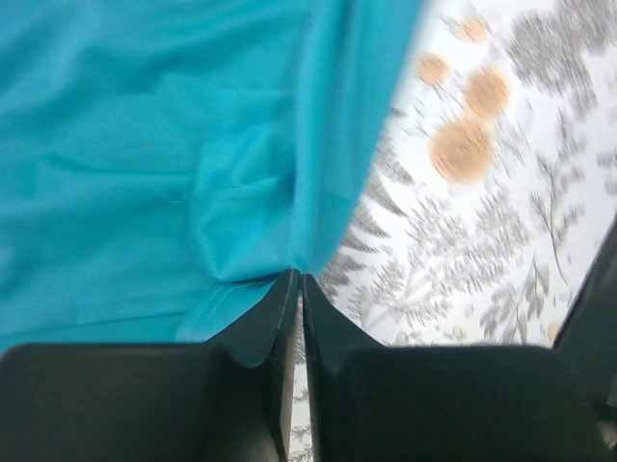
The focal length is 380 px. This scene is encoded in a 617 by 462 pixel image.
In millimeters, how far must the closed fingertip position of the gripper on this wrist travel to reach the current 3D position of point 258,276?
88

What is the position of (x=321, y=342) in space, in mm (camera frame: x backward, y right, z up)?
(-79, 4, -23)

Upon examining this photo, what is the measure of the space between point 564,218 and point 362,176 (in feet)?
0.459

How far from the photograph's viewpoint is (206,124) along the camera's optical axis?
0.795ft

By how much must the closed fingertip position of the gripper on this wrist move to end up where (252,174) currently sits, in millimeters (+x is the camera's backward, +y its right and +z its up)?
(-90, -29, 56)

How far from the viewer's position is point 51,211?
0.234m

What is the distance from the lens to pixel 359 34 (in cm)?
23.3

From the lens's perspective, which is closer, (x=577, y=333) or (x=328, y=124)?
(x=328, y=124)

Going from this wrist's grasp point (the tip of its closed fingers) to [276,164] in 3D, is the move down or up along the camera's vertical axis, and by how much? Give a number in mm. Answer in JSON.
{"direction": "up", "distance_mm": 63}

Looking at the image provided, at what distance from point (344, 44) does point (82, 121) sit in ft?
0.568

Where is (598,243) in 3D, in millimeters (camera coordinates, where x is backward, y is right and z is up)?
(-251, 200, -6)

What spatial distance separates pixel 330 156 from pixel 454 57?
0.107m

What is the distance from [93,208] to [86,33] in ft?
0.352

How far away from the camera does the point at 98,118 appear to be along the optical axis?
0.240 metres

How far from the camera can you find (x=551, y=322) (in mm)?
253

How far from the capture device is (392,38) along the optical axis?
23.5 cm

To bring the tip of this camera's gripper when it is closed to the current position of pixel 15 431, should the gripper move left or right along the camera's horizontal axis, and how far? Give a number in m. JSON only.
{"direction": "left", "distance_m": 0.021}

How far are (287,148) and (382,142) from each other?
62 mm

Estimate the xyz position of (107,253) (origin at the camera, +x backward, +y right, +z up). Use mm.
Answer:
(-243, -125, -12)

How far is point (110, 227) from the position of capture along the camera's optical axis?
0.241m

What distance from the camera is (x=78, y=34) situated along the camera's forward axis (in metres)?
0.229

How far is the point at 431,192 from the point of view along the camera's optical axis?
0.249 meters

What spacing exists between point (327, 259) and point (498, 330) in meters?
0.127
